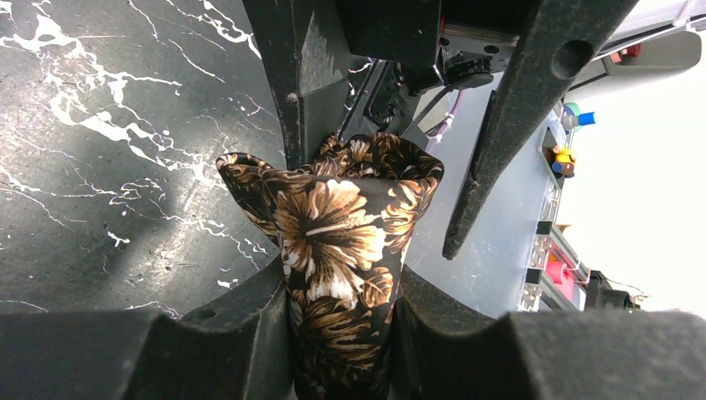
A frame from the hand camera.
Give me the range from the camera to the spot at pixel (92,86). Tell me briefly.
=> Close to 26.2cm.
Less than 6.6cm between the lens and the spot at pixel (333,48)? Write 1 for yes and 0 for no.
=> 0
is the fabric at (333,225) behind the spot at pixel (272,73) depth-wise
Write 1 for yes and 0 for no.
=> 0
